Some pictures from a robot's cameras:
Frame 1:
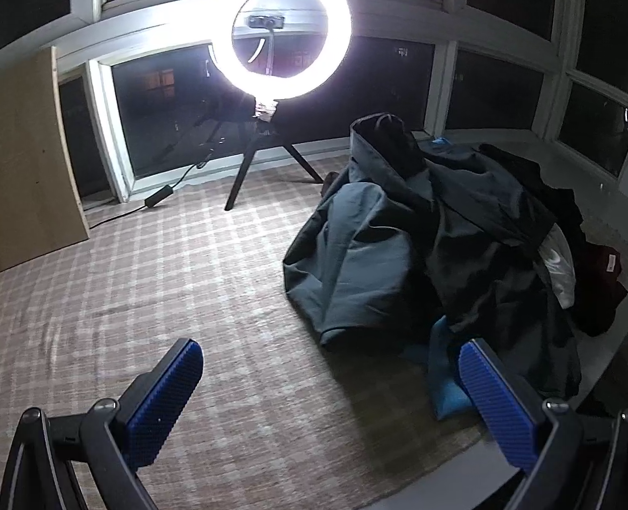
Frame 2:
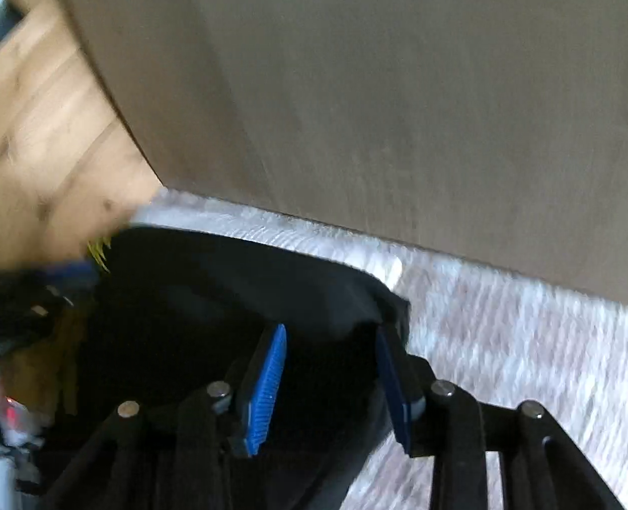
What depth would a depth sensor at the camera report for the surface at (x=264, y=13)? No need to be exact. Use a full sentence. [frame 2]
Relative to the camera, the surface at (x=264, y=13) sits at a depth of 0.10 meters.
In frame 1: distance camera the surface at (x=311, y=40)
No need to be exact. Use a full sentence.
The distance from the camera to the surface at (x=311, y=40) is 0.55 meters.
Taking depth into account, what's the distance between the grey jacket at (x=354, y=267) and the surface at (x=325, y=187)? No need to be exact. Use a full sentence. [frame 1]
The direct distance between the grey jacket at (x=354, y=267) and the surface at (x=325, y=187) works out to 0.32 meters.
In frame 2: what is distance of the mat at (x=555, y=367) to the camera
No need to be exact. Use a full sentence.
The camera sees the mat at (x=555, y=367) at a depth of 0.12 meters.
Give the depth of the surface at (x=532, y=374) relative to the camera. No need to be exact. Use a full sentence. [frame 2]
The surface at (x=532, y=374) sits 0.13 meters from the camera.
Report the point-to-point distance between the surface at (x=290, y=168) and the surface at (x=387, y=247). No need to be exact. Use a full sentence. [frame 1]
The segment joining the surface at (x=290, y=168) and the surface at (x=387, y=247) has a length of 0.45 meters.
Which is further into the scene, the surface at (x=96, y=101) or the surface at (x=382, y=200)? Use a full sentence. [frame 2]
Comparing the surface at (x=382, y=200) and the surface at (x=96, y=101), the more distant object is the surface at (x=96, y=101).
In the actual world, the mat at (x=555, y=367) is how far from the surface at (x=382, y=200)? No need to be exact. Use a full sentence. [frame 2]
The distance separating the mat at (x=555, y=367) and the surface at (x=382, y=200) is roughly 0.14 meters.
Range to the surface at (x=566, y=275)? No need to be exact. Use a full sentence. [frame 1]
As far as I can tell, the surface at (x=566, y=275) is 0.32 meters from the camera.
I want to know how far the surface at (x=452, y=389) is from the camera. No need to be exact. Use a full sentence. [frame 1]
The surface at (x=452, y=389) is at a depth of 0.29 meters.
